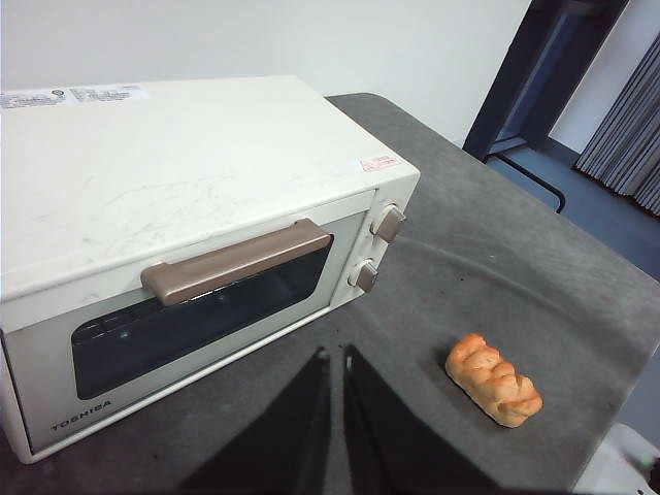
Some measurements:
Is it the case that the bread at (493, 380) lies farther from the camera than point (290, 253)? yes
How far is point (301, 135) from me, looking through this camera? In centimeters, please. about 43.6 cm
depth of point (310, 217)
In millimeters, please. about 371 mm
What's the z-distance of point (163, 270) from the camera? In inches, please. about 11.2 in
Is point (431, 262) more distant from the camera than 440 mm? yes
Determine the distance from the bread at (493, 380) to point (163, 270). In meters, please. about 0.368 m
